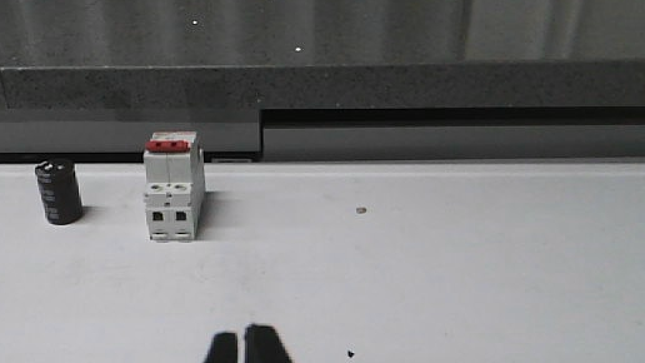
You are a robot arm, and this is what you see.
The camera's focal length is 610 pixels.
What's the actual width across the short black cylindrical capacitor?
Just about 2.8 centimetres.
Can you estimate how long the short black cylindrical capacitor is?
It's about 5.3 centimetres long.
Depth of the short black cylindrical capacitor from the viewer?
48.2 centimetres.
